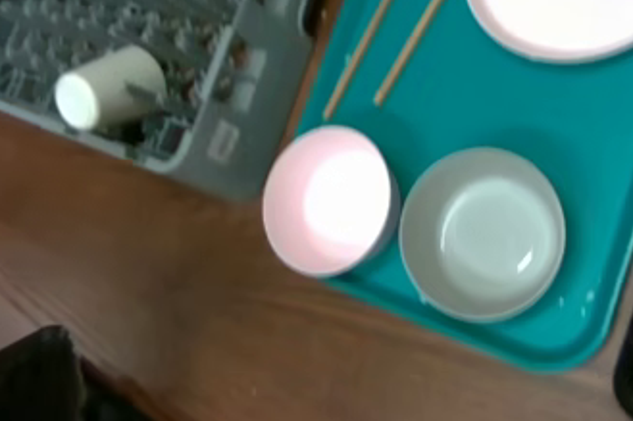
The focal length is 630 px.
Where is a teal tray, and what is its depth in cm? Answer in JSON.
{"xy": [578, 116], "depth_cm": 47.7}
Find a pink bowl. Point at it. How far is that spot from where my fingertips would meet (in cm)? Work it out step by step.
Where the fingertips would meet: at (372, 363), depth ≈ 9.5 cm
Pink bowl: at (329, 191), depth ≈ 53.3 cm
Ahead = object depth - fingertip depth = 53.3 - 9.5 = 43.8 cm
Right of the fingertips ≈ -3.7 cm
Down from the fingertips ≈ 1.4 cm
Distance = √(ahead² + right² + down²) = √(43.8² + (-3.7)² + 1.4²) = 44.0 cm
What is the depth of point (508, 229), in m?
0.470
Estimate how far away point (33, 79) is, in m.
0.761
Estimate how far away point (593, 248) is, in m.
0.446
